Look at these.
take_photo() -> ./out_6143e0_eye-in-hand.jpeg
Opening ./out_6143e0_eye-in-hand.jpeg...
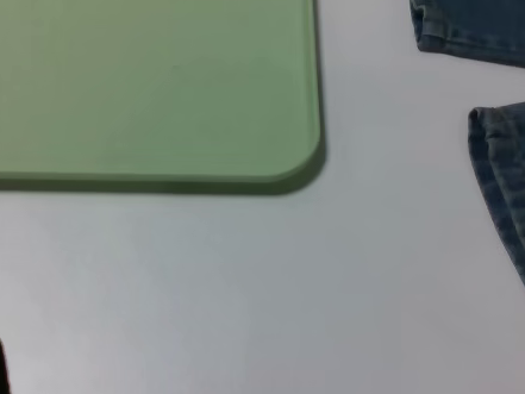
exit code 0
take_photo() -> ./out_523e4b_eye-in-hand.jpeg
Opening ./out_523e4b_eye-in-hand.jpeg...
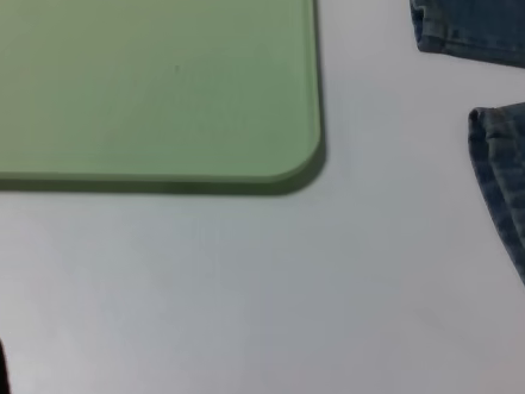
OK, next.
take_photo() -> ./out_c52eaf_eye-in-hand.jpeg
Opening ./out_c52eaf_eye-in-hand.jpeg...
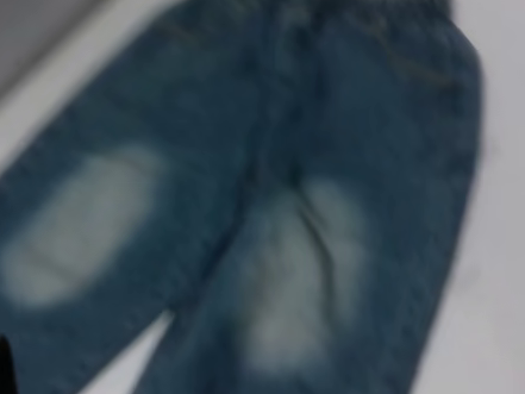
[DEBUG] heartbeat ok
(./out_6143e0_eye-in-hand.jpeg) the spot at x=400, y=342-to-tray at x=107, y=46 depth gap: 8 centimeters
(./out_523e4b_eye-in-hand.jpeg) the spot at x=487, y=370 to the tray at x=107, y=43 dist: 26 centimeters
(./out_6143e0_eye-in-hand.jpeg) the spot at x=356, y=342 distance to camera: 33 centimeters
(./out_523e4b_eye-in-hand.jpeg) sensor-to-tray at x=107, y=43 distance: 41 centimeters
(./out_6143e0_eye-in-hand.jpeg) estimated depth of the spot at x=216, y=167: 37 centimeters
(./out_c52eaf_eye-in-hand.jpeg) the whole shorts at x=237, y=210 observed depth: 51 centimeters
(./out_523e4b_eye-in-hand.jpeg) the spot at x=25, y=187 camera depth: 37 centimeters
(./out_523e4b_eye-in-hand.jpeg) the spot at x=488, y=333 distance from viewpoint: 33 centimeters
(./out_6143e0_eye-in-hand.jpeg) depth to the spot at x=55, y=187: 37 centimeters
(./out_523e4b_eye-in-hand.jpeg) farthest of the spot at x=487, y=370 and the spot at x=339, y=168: the spot at x=339, y=168
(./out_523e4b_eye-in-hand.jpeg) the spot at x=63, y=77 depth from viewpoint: 40 centimeters
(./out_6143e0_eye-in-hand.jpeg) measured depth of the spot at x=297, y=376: 32 centimeters
